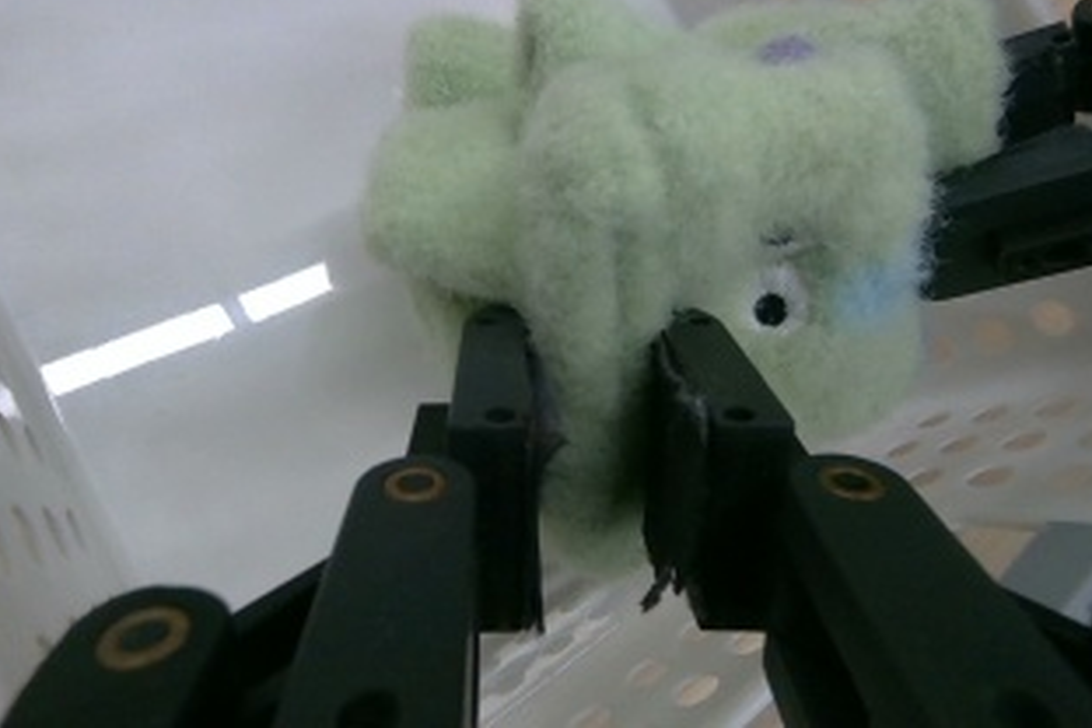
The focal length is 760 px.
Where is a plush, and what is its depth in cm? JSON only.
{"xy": [610, 222], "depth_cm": 8.6}
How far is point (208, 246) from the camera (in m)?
0.161
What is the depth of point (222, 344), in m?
0.157
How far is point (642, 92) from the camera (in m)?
0.090
